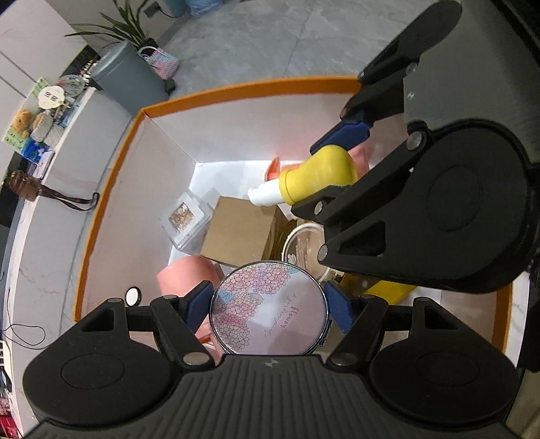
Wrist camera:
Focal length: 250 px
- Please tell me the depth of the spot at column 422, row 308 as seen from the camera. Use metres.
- 0.077 m
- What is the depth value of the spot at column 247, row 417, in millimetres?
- 41 mm
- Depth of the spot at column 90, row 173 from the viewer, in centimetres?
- 95.3 cm
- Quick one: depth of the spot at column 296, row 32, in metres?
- 0.917 m
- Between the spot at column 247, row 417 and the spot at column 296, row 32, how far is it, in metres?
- 1.285 m
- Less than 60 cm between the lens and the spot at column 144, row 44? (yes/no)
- no
